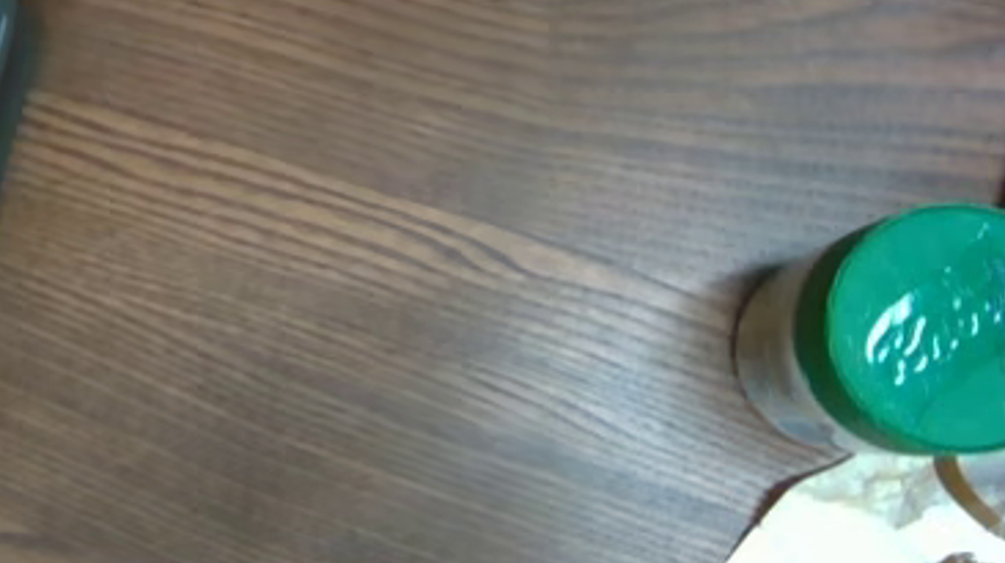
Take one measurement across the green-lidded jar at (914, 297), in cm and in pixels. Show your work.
Real size ≈ 6.1 cm
Endpoints: (914, 212), (914, 451)
Size in pixels = 451 - 212 = 239 px
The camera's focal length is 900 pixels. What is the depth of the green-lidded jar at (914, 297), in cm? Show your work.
Distance = focal length * real size / size in pixels = 900 * 6.1 / 239 = 23.0 cm
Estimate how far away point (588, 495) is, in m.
0.312
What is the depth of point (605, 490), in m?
0.312
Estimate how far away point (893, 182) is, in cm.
31.3
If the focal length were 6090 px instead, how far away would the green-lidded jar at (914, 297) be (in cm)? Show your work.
Distance = focal length * real size / size in pixels = 6090 * 6.1 / 239 = 155.4 cm
